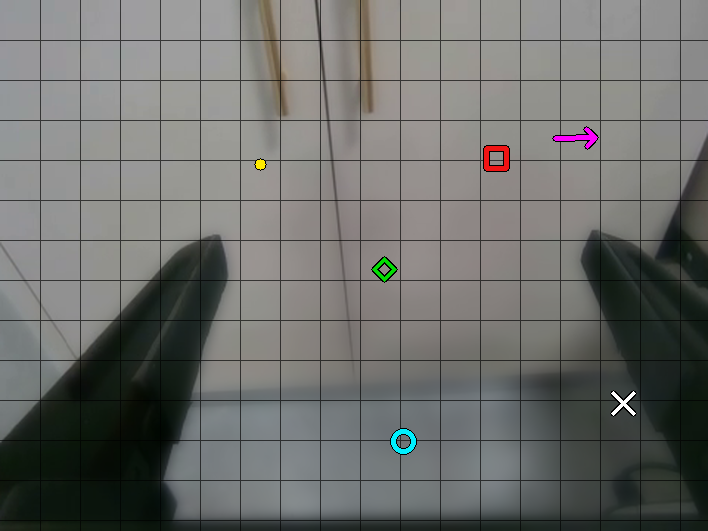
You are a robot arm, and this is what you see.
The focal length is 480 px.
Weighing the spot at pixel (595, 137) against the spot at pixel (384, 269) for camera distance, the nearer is the spot at pixel (595, 137).
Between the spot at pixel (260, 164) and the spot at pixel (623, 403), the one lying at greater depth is the spot at pixel (623, 403).
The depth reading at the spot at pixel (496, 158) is 477 mm.
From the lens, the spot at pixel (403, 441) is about 766 mm away.
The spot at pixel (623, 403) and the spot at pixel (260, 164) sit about 688 mm from each other.
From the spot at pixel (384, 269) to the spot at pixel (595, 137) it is 256 mm.
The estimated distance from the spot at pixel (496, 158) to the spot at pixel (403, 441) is 482 mm.
